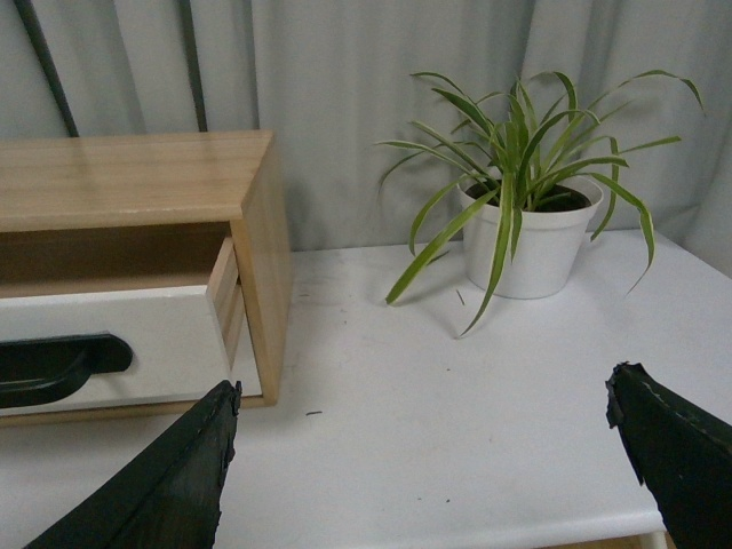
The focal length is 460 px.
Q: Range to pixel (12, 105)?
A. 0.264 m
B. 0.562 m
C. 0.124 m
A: B
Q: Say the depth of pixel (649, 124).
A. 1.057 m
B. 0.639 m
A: B
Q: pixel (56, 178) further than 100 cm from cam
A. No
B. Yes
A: A
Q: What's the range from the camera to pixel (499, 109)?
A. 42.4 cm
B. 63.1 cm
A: B
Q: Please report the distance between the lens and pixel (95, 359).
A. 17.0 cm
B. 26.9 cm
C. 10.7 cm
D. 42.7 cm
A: B
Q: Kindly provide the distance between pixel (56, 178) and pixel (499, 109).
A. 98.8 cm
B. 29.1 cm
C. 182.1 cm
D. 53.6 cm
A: D
